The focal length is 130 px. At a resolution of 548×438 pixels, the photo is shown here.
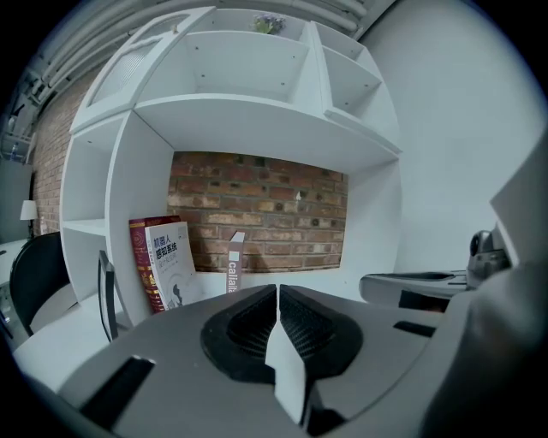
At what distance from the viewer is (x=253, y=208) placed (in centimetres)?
50.7

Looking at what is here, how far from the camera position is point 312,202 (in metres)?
0.56

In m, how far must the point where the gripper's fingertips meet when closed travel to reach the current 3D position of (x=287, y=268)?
0.48

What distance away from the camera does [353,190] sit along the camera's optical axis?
497mm

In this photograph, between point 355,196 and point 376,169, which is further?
point 355,196

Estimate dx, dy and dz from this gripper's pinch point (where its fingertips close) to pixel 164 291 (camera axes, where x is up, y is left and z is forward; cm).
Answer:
(-10.9, 25.9, 11.0)

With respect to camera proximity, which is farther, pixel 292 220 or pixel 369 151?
pixel 292 220

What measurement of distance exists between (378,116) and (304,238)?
0.57m

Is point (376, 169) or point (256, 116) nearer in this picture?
point (256, 116)

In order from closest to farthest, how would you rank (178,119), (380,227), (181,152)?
(178,119) → (380,227) → (181,152)

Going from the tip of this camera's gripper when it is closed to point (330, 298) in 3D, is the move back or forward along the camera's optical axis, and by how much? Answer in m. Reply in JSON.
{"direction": "back", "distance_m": 0.032}

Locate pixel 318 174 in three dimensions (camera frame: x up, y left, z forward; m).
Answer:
(0.209, -0.202, 0.559)

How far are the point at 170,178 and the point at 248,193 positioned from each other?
1.086ft

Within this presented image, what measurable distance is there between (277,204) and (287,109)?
0.35 metres

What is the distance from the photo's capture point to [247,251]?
0.51 metres

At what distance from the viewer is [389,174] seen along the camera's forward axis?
330 mm

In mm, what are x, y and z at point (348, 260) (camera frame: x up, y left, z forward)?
(-175, -317, 505)

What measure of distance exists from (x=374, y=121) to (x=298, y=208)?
0.46m

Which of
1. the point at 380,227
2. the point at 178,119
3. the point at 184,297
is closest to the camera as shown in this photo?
the point at 178,119

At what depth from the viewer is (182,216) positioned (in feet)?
1.47

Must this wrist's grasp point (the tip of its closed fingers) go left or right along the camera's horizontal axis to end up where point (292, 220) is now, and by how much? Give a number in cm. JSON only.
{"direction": "right", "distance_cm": 6.7}

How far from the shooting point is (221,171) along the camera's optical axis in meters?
0.47

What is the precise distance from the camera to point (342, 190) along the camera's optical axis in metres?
0.59

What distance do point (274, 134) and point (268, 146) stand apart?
0.07 meters

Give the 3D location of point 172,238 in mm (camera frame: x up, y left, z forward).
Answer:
(-49, 275, 294)

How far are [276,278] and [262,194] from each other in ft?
1.10

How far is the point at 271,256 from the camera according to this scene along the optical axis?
1.760 feet
